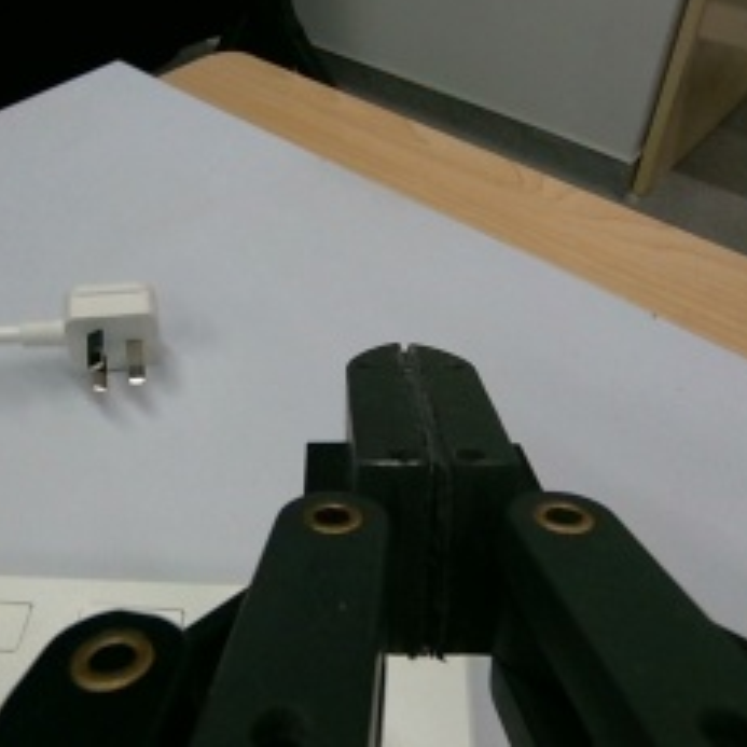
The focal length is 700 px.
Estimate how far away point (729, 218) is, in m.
1.360
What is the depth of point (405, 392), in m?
0.094
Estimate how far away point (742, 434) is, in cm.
26.1
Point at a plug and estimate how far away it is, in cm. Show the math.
Position in the image: (111, 308)
Edges: (66, 339), (156, 339)
Size in the image = 156 - 66 = 90 px
Physical size: about 3.4 cm
Depth = focal length * physical size / size in the image = 700 * 3.4 / 90 = 26.4 cm
